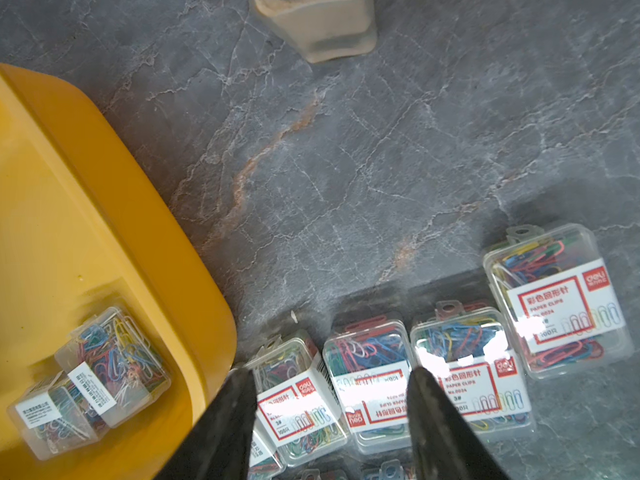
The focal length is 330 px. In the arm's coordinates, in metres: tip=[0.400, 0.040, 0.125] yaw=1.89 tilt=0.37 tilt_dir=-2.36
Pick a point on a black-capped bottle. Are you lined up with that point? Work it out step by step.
Black-capped bottle: pixel (312, 6)
Spot straight below the gripper: (363, 257)
Offset right in the image ≈ -0.014 m
Offset up in the image ≈ 0.109 m
Image right, in the arm's axes = (cos(yaw), sin(yaw)) = (cos(1.89), sin(1.89)) = (-0.314, 0.949)
Image up, in the arm's axes = (-sin(yaw), cos(yaw)) = (-0.949, -0.314)
Move = offset right * image right + offset up * image up = -0.014 * (-0.314, 0.949) + 0.109 * (-0.949, -0.314) = (-0.099, -0.048) m
New position = tip + move = (0.400, 0.040) + (-0.099, -0.048) = (0.301, -0.008) m
Length of the move = sqrt((-0.099)^2 + (-0.048)^2) = 0.110 m
Lined up (within 0.02 m)? 0.110 >= 0.02, so no
